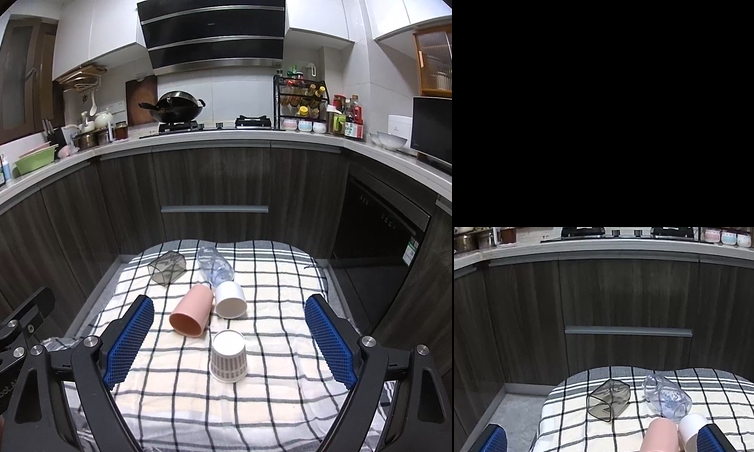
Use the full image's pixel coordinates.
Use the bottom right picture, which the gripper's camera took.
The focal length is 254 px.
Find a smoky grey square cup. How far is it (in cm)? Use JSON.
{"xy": [609, 399], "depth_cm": 60.0}
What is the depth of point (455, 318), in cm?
91.5
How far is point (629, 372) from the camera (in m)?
0.738
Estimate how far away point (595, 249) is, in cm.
97.5
